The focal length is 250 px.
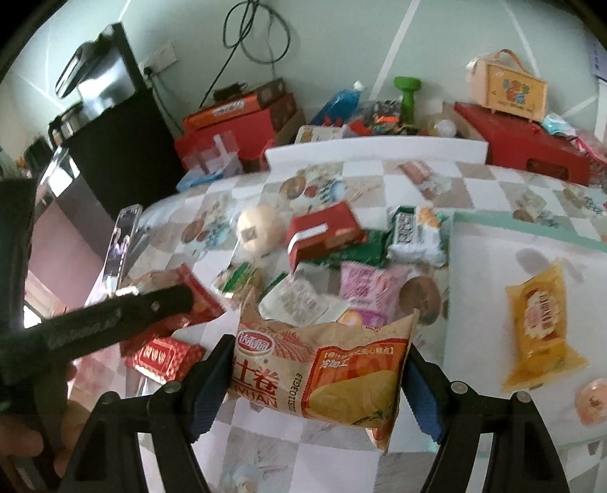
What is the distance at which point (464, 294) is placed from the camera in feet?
0.616

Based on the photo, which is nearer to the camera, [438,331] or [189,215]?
[438,331]

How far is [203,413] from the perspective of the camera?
6.3 cm

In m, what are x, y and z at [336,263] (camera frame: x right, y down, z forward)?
(0.033, 0.017, 0.241)

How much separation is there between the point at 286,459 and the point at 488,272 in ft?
0.825

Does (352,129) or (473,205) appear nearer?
(473,205)

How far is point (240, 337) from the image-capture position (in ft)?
0.317

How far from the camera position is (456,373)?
0.143 m

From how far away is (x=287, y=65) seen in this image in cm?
54.7

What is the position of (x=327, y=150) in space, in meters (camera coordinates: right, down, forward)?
(0.041, -0.168, 0.405)

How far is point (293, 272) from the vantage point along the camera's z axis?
0.226 m

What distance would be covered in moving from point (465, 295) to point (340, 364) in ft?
0.554

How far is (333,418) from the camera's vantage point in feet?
0.248

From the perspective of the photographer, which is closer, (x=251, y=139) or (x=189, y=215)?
(x=189, y=215)

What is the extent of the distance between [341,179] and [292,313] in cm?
22.8

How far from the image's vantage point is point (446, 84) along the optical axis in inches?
18.54

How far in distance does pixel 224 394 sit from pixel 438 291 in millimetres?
201

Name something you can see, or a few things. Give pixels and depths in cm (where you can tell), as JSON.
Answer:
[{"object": "pink packet", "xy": [366, 286], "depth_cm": 18.8}, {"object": "small orange sweet", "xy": [593, 397]}, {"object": "yellow packet", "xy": [541, 323]}, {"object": "green dumbbell", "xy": [406, 95], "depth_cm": 50.0}, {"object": "white packet", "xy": [299, 299], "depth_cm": 19.9}, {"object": "blue bottle", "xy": [341, 101], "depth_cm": 53.2}]
